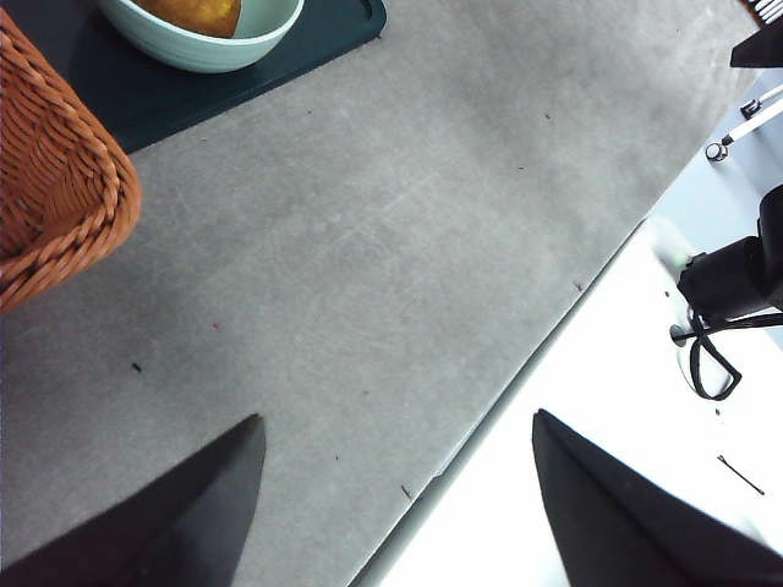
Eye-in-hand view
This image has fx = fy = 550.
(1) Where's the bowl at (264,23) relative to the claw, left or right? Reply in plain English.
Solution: To line up with the bowl at (264,23), the gripper must shift left.
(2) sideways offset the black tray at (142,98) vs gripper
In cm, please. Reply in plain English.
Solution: The side offset from the fingertips to the black tray at (142,98) works out to 14.8 cm left.
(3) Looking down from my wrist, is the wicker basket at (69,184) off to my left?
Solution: Yes
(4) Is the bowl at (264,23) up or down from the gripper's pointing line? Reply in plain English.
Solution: For pointing at the bowl at (264,23), the required vertical shift in the gripper's frame is up.
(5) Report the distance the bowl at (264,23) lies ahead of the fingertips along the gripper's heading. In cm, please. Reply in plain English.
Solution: The approach depth from the fingertips to the bowl at (264,23) is about 26.6 cm.
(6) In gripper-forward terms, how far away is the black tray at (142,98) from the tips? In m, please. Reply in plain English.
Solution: The axial distance from the jaws to the black tray at (142,98) is 0.232 m.
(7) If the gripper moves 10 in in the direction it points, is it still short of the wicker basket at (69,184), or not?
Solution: No
